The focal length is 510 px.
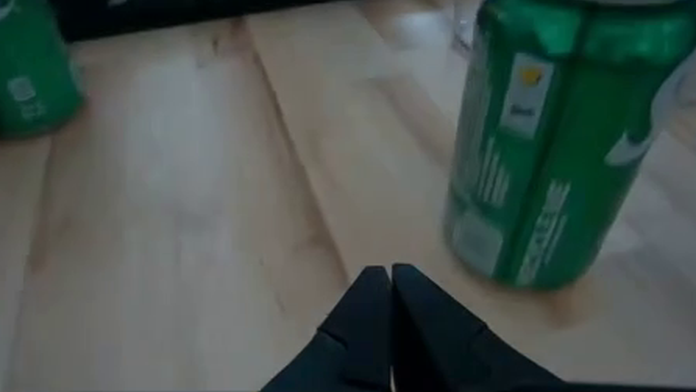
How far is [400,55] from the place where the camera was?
14.36 inches

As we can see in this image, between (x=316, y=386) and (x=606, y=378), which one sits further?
(x=606, y=378)

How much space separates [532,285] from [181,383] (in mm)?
143

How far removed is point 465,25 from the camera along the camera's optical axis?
0.395m

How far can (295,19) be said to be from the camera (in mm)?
410

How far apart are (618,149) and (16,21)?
283 millimetres

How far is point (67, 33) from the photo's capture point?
38.3 centimetres

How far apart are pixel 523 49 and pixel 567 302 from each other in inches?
4.43

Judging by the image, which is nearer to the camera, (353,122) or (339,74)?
(353,122)

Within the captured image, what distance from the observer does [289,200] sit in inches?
10.09

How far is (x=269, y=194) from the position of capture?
260mm

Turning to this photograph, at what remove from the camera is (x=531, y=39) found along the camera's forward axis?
0.150 metres

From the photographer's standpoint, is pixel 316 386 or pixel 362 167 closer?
pixel 316 386

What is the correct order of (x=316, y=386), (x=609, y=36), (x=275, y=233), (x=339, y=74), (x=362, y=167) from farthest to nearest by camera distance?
(x=339, y=74)
(x=362, y=167)
(x=275, y=233)
(x=609, y=36)
(x=316, y=386)

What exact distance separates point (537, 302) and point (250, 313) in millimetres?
118

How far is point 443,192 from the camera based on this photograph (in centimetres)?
26.1

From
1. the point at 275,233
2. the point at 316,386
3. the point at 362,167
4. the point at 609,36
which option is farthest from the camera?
the point at 362,167

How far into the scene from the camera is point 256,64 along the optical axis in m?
0.358

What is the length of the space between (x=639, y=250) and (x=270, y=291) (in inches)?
6.49

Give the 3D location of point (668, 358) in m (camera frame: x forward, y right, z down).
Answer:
(0.194, 0.120, 0.061)

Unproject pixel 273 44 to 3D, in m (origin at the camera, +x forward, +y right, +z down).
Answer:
(0.381, -0.056, -0.114)

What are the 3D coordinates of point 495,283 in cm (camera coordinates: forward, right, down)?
(21.9, 6.3, 3.7)

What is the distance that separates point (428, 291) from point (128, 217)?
0.200m
